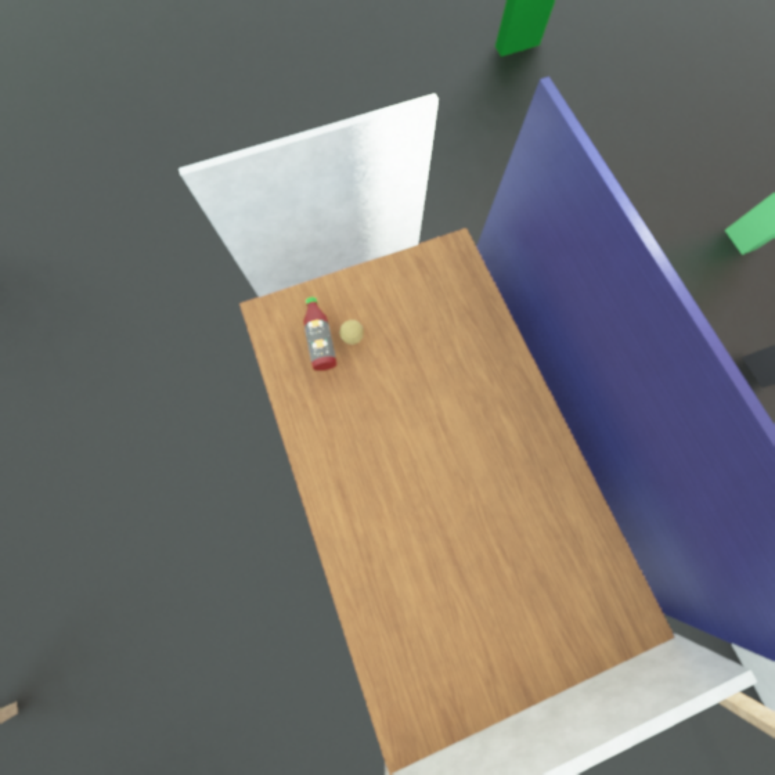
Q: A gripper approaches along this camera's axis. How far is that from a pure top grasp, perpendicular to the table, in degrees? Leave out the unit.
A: 15
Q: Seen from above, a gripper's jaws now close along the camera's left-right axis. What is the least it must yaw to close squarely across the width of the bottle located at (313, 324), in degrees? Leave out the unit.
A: 15
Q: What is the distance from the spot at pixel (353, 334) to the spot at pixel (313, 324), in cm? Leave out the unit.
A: 11
